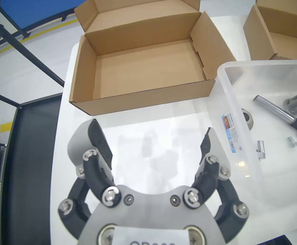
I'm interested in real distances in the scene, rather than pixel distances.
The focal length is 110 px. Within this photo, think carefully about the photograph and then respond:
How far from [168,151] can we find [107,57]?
11.93 inches

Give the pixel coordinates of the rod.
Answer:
(273,108)

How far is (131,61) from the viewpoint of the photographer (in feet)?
0.983

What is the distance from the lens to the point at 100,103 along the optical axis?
0.690 ft

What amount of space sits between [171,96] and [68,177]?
26.6 cm

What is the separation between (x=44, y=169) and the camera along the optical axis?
420mm

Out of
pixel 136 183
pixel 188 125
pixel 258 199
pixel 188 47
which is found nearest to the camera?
pixel 258 199

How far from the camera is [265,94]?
0.794 feet

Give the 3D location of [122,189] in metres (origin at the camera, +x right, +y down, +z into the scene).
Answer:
(-0.014, 0.039, 0.065)

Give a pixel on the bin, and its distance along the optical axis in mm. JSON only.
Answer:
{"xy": [222, 69], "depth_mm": 161}

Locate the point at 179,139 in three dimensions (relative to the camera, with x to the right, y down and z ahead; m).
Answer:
(0.068, 0.033, 0.224)

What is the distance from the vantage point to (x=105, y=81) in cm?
28.5

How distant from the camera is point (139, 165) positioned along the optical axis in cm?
21.4

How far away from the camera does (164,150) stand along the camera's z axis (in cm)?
22.0

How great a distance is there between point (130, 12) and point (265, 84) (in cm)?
39.8

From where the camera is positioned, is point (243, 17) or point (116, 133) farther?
point (243, 17)

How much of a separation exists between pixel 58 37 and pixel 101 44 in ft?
4.346

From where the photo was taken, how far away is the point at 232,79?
0.189m

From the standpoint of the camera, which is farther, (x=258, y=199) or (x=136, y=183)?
(x=136, y=183)
